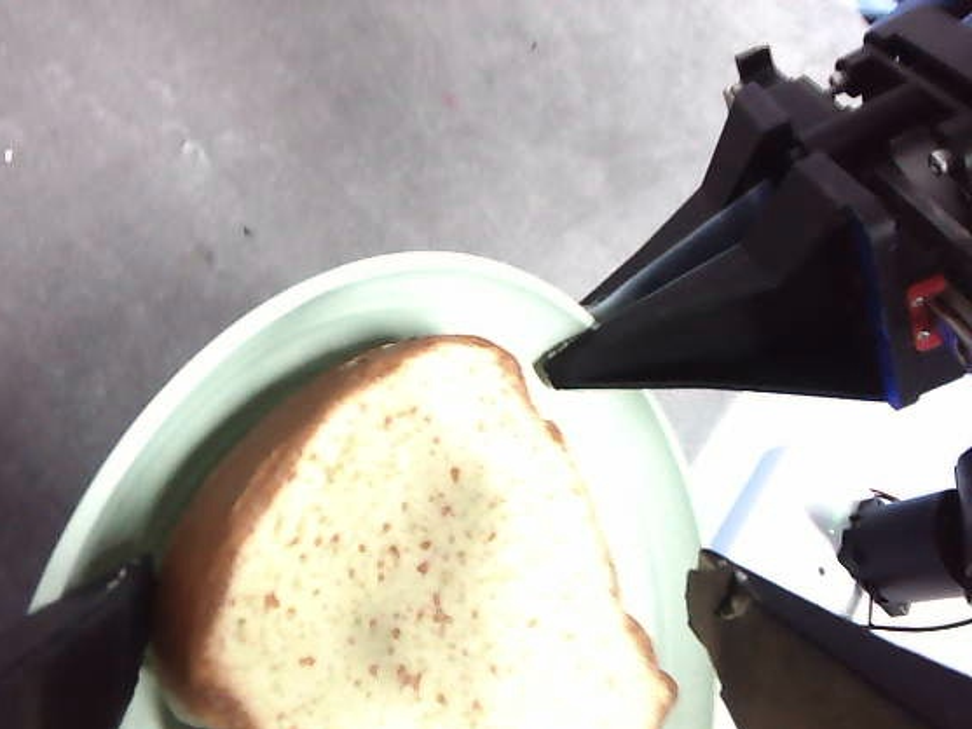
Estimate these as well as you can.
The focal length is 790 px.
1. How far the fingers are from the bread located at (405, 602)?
0.011m
